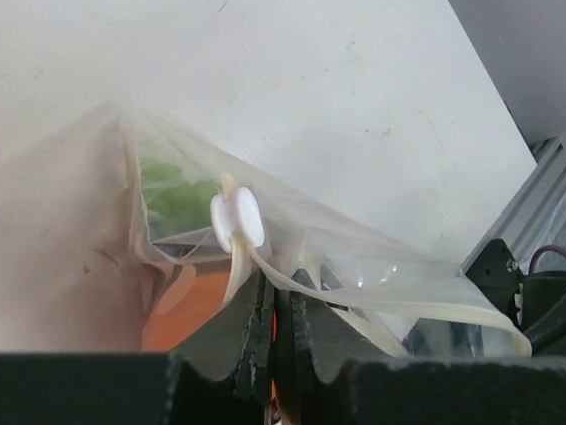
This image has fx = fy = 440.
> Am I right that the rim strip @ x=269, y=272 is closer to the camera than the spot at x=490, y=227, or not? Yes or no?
yes
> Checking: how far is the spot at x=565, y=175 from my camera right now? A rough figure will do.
approximately 61 cm
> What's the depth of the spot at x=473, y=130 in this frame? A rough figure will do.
approximately 52 cm
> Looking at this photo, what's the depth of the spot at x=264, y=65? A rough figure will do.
approximately 39 cm
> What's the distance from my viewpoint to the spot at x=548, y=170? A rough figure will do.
approximately 59 cm
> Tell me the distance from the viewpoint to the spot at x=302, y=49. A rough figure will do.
approximately 41 cm
